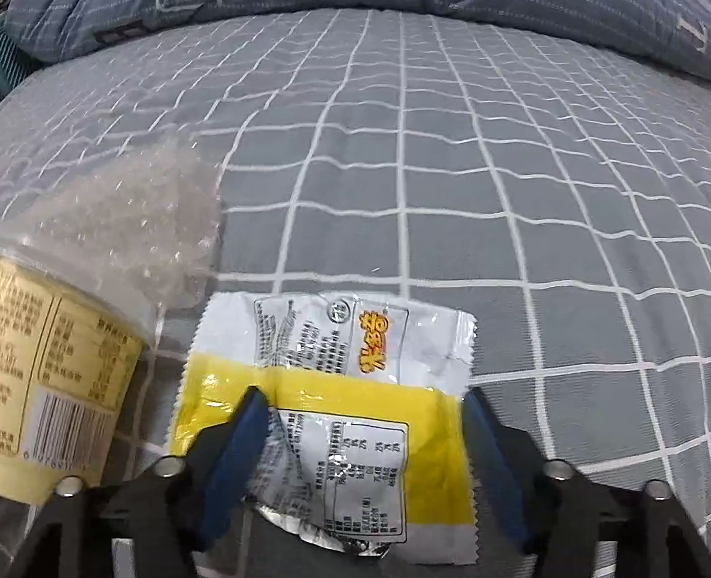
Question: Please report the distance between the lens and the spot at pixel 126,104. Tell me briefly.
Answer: Around 0.289m.

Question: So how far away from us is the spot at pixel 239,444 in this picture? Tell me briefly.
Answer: Looks like 0.082m.

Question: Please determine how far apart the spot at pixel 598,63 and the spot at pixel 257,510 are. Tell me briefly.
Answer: Looks like 0.655m.

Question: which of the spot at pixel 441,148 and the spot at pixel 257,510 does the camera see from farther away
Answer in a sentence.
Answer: The spot at pixel 441,148, it's more distant.

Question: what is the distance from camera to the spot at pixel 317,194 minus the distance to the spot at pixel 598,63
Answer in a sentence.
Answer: That's about -0.227m.

